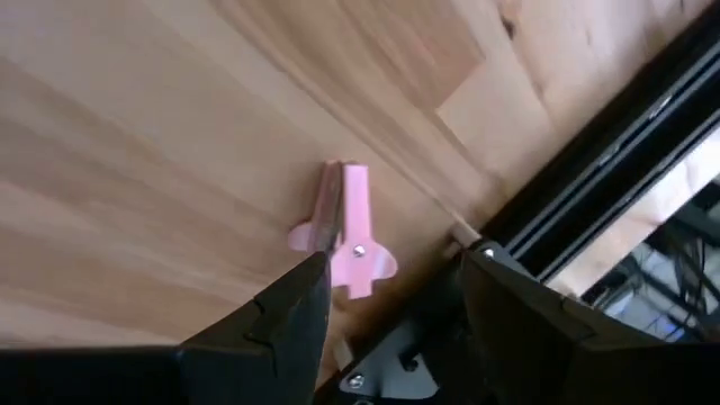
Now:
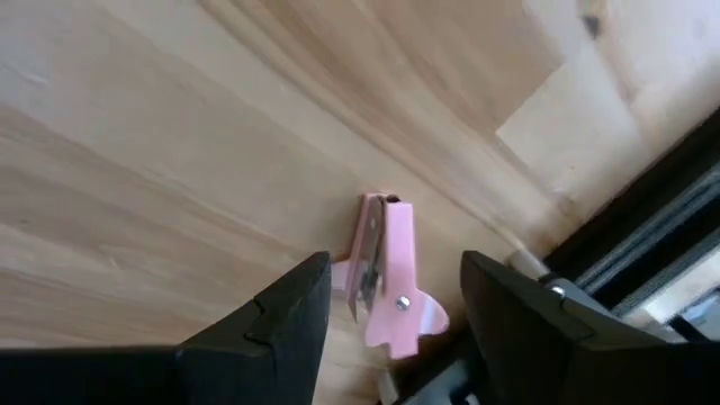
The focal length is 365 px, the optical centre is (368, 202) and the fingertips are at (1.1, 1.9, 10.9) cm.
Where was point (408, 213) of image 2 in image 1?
[364, 174]
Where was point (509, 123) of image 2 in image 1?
[446, 104]
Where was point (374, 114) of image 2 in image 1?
[337, 91]
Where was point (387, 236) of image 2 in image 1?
[345, 194]
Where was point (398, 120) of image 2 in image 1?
[357, 98]
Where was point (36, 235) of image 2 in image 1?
[22, 187]
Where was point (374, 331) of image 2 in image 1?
[334, 274]
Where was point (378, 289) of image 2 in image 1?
[339, 237]
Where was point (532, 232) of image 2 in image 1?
[468, 204]
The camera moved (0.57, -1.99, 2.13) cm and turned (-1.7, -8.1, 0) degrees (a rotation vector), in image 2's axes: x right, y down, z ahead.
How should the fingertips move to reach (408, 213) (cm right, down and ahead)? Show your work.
Match in image 1: (364, 174)
Lens distortion: small
With the camera's turn undone = (364, 174) rotated by (1.7, 8.1, 0) degrees = (416, 163)
Shift in y = 163 − 213 = -50 px
Pixels from centre = 163 − 202 = -39 px
Depth = (focal length × move down − pixels from centre × move ahead) / shift = (365 × (-1.99) − (-39) × 2.13) / (-50) = (-726.35 − (-83.07)) / (-50) = -643.28 / (-50) = 12.9 cm
Right of the camera = (x − centre x) × depth / focal length = (408 − 368) × 12.9 / 365 = 1.4 cm
Down from the camera = (y − centre y) × depth / focal length = (213 − 202) × 12.9 / 365 = 0.4 cm
Offset = (right, down, depth) − fingertips = (1.4, 0.4, 12.9) − (1.1, 1.9, 10.9) = (0.3, -1.5, 2.0) cm
Would closing now pinch that exact spot? no
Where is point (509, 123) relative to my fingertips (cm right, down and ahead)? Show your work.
Match in image 1: (446, 104)
Lens distortion: small
With the camera's turn undone = (446, 104) rotated by (1.7, 8.1, 0) degrees = (503, 88)
Shift in y = 88 − 123 = -35 px
Pixels from centre = 88 − 202 = -114 px
Depth = (focal length × move down − pixels from centre × move ahead) / shift = (365 × (-1.99) − (-114) × 2.13) / (-35) = (-726.35 − (-242.82)) / (-35) = -483.53 / (-35) = 13.8 cm
Right of the camera = (x − centre x) × depth / focal length = (509 − 368) × 13.8 / 365 = 5.3 cm
Down from the camera = (y − centre y) × depth / focal length = (123 − 202) × 13.8 / 365 = -3.0 cm
Offset = (right, down, depth) − fingertips = (5.3, -3.0, 13.8) − (1.1, 1.9, 10.9) = (4.2, -4.9, 2.9) cm
Would closing now pinch that exact spot? no
